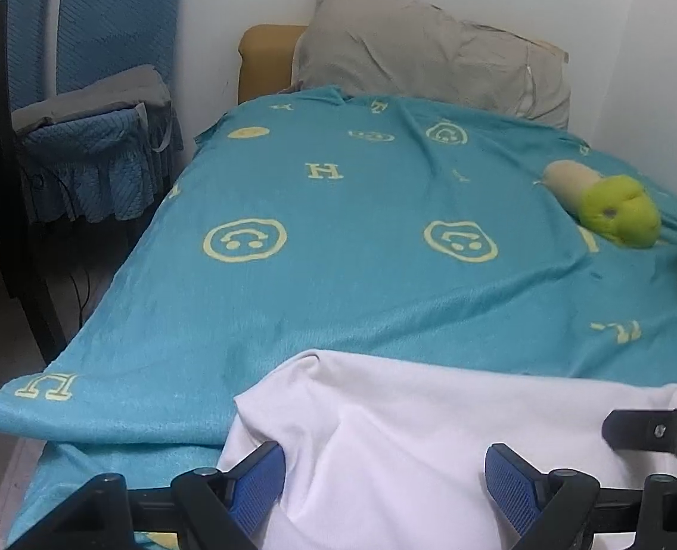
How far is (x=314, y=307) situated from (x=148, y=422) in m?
0.153

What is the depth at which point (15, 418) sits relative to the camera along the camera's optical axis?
0.656ft

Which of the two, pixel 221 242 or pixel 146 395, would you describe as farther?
pixel 221 242

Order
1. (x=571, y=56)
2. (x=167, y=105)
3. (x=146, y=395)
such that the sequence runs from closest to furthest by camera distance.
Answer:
(x=146, y=395)
(x=167, y=105)
(x=571, y=56)

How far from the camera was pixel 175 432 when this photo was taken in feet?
0.699

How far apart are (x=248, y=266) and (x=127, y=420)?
0.622ft

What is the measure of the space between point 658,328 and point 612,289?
70 mm

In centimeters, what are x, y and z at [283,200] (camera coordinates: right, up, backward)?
(-6.3, 8.6, -50.2)

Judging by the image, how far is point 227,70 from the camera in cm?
120.1

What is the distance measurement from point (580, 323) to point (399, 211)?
23.9 cm

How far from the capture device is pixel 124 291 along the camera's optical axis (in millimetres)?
367

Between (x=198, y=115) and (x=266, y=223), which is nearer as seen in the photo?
(x=266, y=223)

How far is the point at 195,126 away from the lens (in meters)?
1.285

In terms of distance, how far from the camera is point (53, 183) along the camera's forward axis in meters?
0.858

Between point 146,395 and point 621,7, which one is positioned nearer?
point 146,395

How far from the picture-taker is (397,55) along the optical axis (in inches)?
39.38

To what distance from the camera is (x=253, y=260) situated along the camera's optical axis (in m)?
0.386

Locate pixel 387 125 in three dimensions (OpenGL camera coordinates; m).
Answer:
(0.092, 0.302, -0.854)

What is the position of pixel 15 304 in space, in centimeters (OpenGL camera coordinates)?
(-89.9, -3.9, -99.1)

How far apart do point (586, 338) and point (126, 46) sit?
133.7 cm

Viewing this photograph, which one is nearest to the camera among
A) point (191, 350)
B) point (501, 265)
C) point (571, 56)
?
point (191, 350)

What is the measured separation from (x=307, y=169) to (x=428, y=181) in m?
0.166

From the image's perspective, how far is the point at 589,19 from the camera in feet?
3.596
